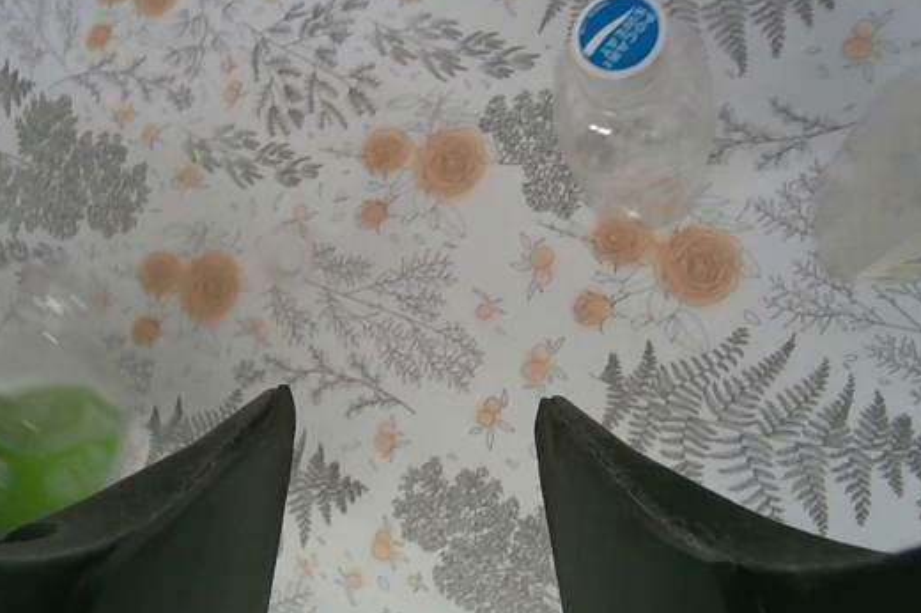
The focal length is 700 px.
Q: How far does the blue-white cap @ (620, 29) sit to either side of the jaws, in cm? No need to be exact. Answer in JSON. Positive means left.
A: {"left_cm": -6}
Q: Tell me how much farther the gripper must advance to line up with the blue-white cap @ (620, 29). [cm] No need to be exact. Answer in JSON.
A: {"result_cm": 12}
